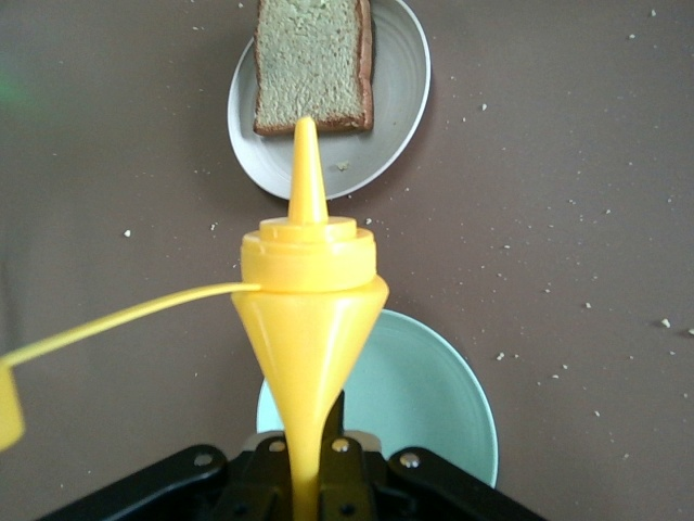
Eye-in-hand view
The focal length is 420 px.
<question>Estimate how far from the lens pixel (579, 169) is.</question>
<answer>30.4 centimeters</answer>
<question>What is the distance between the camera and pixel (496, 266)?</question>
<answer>32.1 centimeters</answer>
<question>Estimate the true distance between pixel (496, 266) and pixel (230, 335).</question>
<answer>25.8 centimeters</answer>
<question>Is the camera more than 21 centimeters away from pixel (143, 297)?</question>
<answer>yes</answer>
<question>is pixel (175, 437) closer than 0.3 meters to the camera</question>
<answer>no</answer>
